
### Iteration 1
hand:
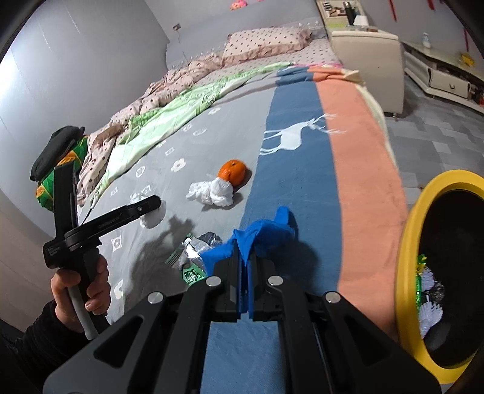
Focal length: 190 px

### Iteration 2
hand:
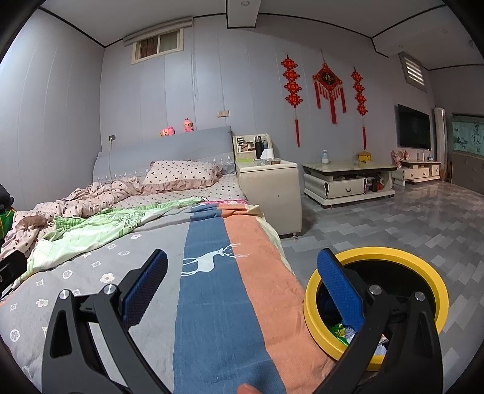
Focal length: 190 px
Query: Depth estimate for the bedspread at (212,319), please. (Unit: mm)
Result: 246 mm.
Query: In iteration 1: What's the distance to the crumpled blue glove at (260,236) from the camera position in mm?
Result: 123 mm.
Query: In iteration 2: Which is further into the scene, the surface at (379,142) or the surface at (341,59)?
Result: The surface at (379,142).
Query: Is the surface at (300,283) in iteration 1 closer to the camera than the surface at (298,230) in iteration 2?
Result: Yes.
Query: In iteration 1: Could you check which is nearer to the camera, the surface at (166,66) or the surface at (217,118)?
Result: The surface at (217,118).
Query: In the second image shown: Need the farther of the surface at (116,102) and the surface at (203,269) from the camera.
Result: The surface at (116,102).
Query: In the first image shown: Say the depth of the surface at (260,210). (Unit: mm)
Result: 251 mm.
